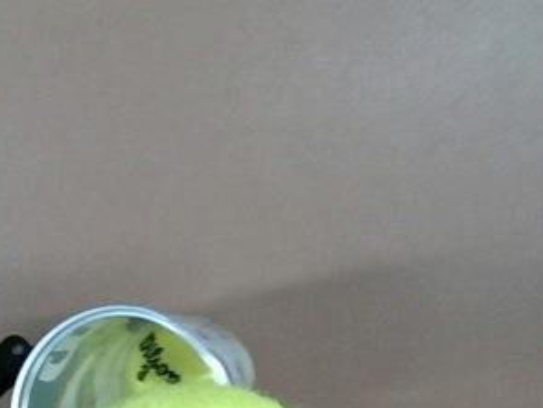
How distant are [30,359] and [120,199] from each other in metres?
0.208

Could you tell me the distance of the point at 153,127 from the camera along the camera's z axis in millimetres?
431

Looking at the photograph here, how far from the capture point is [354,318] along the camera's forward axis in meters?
0.442

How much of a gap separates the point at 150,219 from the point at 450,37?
21.0 cm

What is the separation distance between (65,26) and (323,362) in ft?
0.842

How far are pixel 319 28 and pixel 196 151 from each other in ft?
0.339

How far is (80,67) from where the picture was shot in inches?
16.85

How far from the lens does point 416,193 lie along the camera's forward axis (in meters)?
0.441

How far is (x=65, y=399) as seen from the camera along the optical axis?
0.824ft

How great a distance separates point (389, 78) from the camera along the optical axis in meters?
0.437

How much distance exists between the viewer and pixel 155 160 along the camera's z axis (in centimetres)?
43.2

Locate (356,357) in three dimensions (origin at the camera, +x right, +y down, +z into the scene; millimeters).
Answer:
(53, 97, 443)

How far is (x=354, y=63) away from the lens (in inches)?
17.17

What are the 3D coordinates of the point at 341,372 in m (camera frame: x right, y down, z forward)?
(0.044, 0.106, 0.443)

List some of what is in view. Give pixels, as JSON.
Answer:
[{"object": "clear tube can", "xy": [109, 361]}]
